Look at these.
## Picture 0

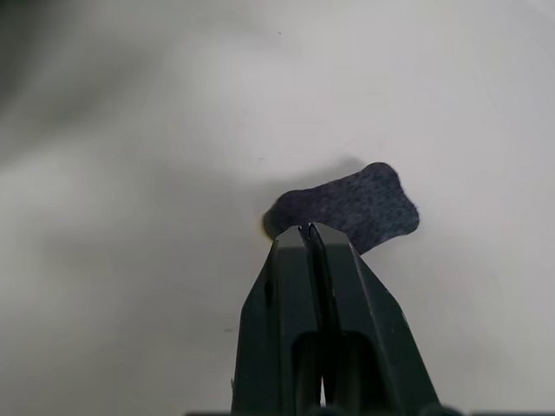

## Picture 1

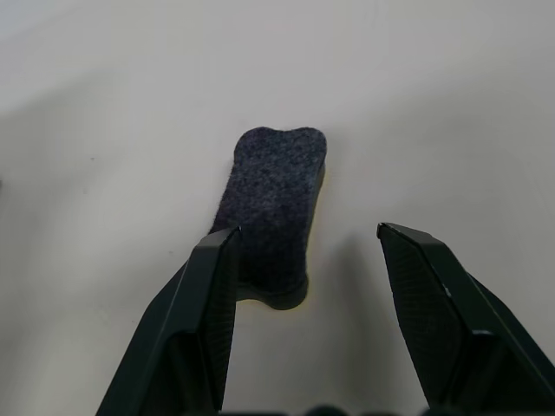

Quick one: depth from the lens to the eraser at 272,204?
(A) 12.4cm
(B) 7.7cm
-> A
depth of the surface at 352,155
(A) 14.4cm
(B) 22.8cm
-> A
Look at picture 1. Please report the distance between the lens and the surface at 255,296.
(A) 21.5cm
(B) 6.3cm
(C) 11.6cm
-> C
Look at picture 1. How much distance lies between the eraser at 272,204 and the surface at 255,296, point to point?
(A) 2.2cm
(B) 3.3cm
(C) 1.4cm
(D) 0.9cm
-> B
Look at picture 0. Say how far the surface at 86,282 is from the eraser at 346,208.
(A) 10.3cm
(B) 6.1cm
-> A
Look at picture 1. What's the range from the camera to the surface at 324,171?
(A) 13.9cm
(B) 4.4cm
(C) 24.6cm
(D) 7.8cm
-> A
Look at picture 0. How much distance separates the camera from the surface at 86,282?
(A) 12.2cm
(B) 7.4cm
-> A
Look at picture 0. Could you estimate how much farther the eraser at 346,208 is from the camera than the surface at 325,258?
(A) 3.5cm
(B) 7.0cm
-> B
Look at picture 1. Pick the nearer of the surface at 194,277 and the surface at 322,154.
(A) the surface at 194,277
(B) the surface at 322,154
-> A
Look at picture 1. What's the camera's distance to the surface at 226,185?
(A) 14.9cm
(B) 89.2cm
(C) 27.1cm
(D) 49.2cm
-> A
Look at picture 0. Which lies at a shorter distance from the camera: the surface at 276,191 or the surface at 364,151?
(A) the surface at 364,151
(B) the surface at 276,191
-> B
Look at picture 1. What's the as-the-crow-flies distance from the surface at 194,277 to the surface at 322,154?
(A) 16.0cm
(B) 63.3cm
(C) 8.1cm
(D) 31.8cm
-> C
